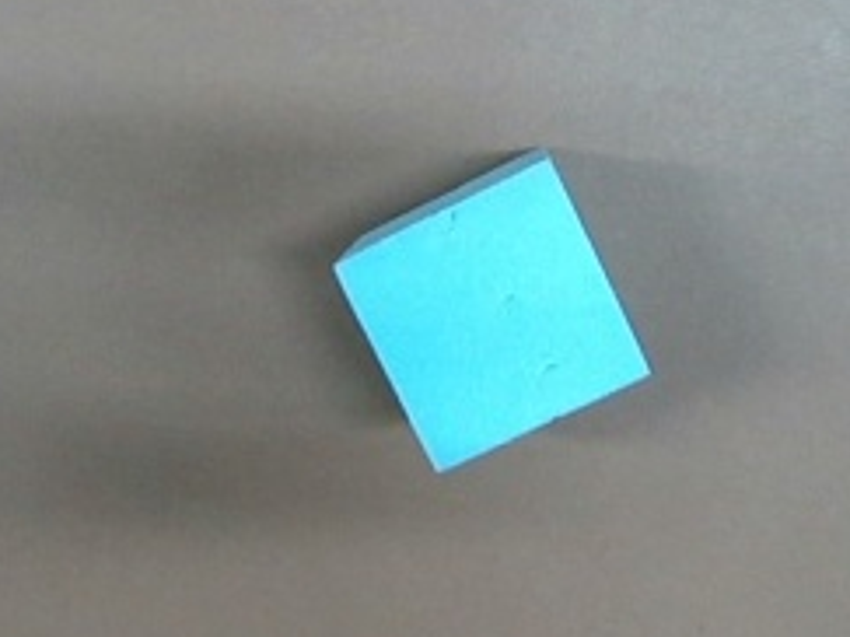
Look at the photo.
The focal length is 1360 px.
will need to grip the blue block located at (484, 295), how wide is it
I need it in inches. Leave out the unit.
2
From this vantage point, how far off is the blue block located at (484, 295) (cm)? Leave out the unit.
33
